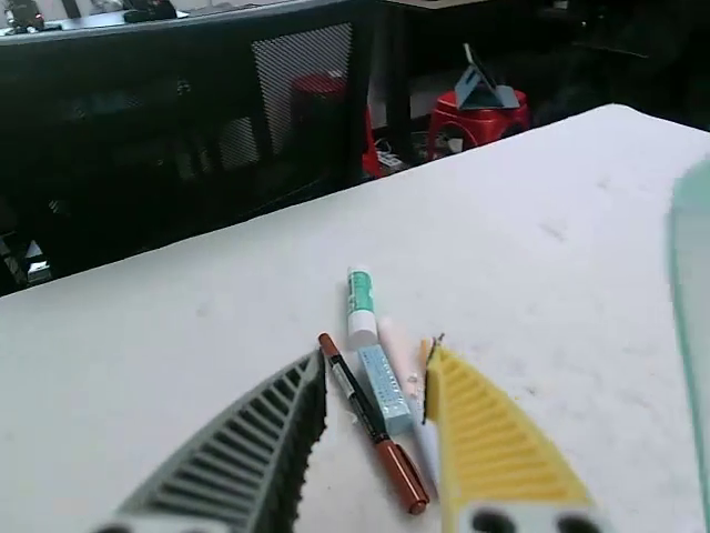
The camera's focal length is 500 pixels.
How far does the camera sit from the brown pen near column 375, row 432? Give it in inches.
About 11.1 in from the camera.

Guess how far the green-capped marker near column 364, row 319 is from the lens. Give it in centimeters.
It's roughly 34.8 cm from the lens.

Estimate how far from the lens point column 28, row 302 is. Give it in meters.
0.432 m from the camera.

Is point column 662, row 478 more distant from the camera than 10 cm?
yep

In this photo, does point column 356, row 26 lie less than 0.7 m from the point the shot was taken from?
yep

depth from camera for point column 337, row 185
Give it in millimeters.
Roughly 728 mm from the viewpoint.

